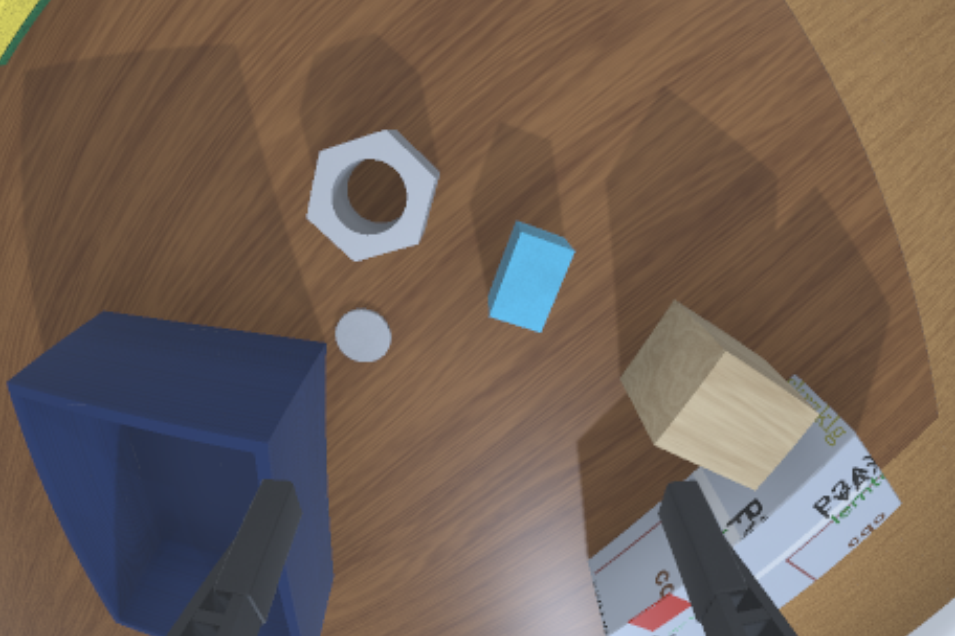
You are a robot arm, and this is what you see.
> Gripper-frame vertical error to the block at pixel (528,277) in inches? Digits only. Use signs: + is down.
-1.3
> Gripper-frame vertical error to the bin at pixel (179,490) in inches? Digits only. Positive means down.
3.1
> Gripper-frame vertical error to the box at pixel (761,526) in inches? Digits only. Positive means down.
2.4
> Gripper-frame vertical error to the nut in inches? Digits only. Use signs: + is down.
-2.2
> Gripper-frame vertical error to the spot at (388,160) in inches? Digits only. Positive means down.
-2.9
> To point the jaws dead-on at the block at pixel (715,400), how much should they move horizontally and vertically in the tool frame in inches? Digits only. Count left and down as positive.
(-3.1, 0.0)
